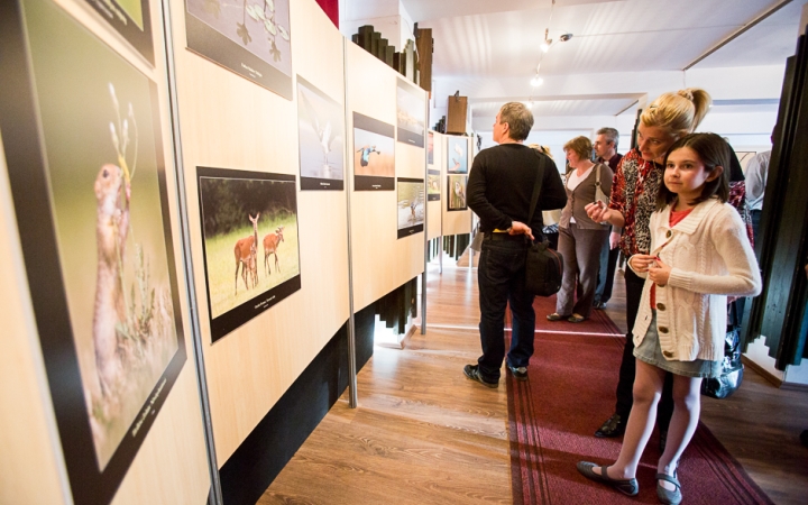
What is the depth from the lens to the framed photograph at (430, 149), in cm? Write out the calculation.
Edge pixels: (430, 130), (430, 164)
Physical size across the line of sight ~ 38.1 cm
Size in the image = 164 - 130 = 34 px
Focal length ~ 370 px
Distance = focal length * physical size / size in the image = 370 * 38.1 / 34 = 414.6 cm
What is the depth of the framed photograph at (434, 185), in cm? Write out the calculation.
Edge pixels: (433, 169), (433, 201)
Physical size across the line of sight ~ 36.1 cm
Size in the image = 201 - 169 = 32 px
Distance = focal length * physical size / size in the image = 370 * 36.1 / 32 = 417.4 cm
